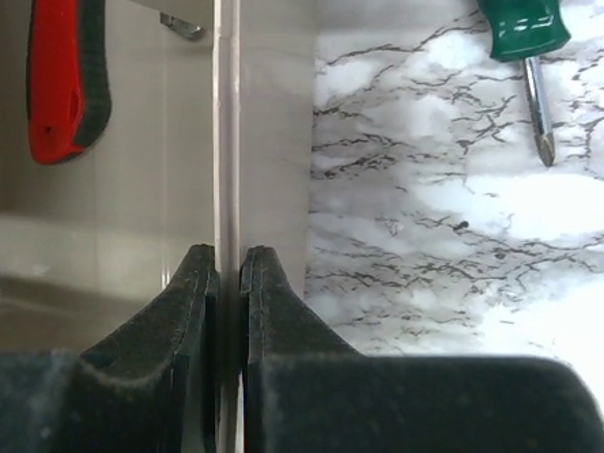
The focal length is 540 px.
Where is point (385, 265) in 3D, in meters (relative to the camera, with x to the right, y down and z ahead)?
(0.034, 0.016, 0.225)

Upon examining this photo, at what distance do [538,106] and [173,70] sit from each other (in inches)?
5.66

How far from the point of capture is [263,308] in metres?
0.098

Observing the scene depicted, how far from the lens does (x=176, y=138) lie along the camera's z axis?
23.0 centimetres

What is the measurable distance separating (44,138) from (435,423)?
0.248 meters

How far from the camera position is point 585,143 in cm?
19.4

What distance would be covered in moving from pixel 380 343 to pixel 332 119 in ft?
0.316

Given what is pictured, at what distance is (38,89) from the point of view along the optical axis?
9.14 inches

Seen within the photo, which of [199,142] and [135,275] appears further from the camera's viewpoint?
[135,275]

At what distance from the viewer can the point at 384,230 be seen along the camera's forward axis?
22.3 cm

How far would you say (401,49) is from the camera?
20.8 cm

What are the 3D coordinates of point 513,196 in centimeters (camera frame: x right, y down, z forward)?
(7.8, -1.1, 20.5)

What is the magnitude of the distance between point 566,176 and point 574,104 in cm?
2.6

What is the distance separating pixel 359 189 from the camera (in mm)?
223

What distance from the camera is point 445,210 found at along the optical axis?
214mm

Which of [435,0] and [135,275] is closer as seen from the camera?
[435,0]

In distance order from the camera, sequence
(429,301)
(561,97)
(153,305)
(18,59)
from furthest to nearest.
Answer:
(18,59)
(429,301)
(561,97)
(153,305)

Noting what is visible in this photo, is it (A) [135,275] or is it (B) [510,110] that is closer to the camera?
(B) [510,110]

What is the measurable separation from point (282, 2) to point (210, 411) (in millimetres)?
112

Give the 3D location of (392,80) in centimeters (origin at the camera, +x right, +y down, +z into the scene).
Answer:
(3.6, -5.8, 21.1)

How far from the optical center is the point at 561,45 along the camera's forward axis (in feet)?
0.568

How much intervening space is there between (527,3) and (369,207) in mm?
93

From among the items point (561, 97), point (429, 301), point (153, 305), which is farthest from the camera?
point (429, 301)
